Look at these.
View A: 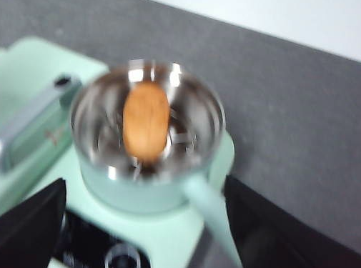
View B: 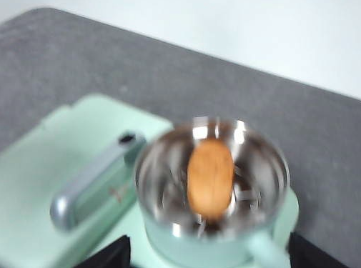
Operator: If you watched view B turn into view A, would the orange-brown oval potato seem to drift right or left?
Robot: left
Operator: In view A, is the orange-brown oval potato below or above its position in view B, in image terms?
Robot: above
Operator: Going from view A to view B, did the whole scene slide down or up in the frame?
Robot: down
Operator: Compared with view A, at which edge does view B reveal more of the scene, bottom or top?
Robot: top
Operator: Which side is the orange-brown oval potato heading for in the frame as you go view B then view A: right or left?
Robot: left
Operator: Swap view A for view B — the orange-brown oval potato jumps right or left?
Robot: right
